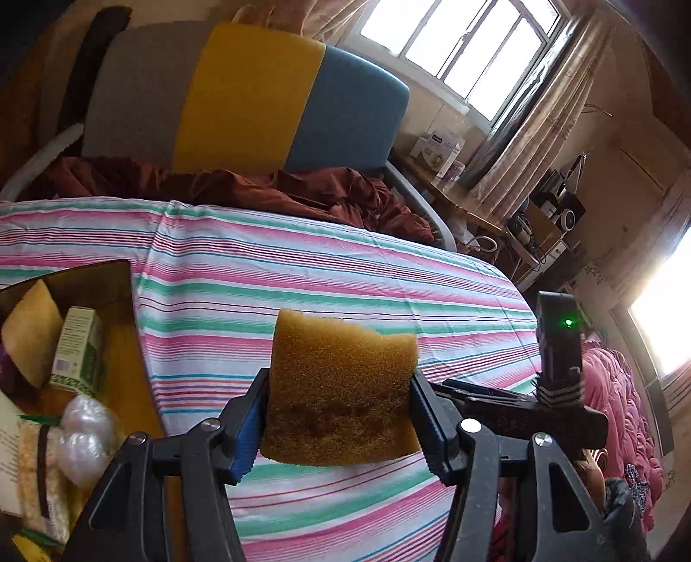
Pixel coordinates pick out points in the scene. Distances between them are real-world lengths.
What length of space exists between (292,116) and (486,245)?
992 millimetres

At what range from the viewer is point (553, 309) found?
0.462ft

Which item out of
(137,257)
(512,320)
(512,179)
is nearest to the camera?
(137,257)

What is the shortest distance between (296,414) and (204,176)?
1.272 ft

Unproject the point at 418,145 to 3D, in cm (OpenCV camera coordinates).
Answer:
(40.1, -79.7, 115.1)

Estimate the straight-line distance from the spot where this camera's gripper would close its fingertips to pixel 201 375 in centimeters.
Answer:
13.4

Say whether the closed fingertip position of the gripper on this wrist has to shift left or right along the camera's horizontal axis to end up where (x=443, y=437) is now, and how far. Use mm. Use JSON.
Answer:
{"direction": "right", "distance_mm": 32}

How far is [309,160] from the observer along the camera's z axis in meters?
0.807

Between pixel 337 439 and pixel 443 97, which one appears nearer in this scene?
pixel 337 439

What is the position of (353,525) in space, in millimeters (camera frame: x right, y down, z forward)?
(11, 182, 160)

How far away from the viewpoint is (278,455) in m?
0.090

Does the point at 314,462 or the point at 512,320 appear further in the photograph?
the point at 512,320

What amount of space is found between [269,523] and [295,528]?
0.020 m

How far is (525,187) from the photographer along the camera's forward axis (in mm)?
1299

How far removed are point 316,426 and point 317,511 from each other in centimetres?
13.3

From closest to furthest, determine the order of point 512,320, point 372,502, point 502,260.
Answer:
point 372,502 → point 512,320 → point 502,260

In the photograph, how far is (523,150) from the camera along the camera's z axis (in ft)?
3.705

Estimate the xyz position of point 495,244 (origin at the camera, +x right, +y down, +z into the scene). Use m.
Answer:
(0.691, -0.251, 1.022)

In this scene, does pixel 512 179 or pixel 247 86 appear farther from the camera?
pixel 512 179

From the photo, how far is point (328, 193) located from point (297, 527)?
552 mm

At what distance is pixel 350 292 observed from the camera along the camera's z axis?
1.146 ft

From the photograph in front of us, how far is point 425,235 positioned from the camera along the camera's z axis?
0.679 m

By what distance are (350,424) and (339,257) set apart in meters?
0.308

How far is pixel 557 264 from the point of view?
2.008 metres

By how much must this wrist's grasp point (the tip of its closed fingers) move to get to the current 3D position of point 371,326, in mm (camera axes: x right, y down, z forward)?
(39, -4, 194)

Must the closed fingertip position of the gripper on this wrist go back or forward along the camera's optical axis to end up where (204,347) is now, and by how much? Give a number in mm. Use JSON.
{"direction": "forward", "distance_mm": 81}

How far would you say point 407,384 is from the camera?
0.104 meters
